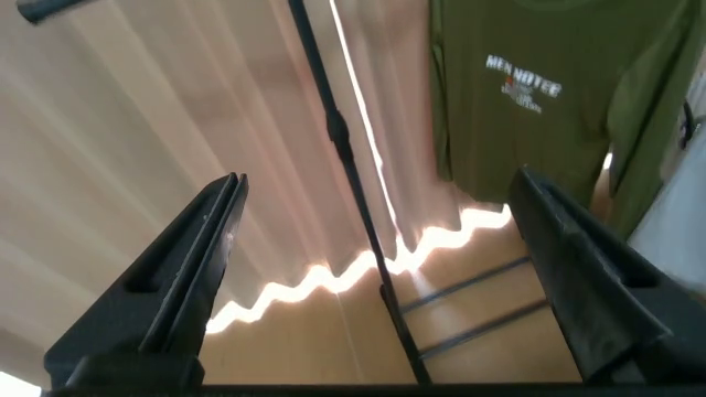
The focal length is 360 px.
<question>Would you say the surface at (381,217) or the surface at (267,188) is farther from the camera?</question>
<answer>surface at (381,217)</answer>
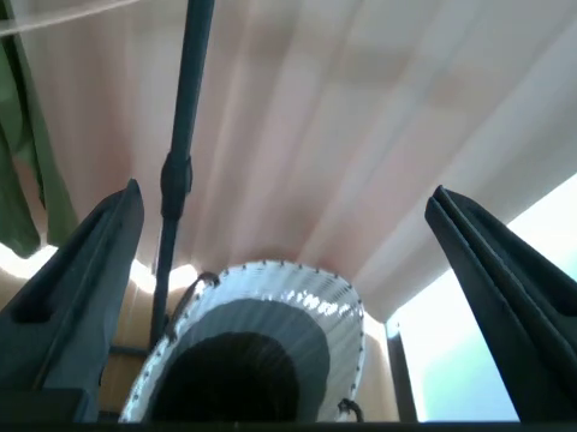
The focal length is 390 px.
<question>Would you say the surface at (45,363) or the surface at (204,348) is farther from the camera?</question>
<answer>surface at (204,348)</answer>
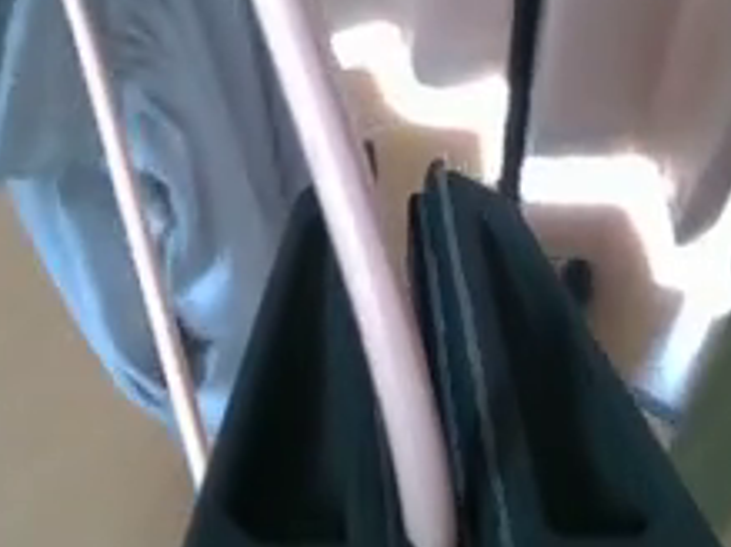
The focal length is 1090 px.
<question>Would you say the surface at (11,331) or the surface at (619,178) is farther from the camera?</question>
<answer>surface at (11,331)</answer>
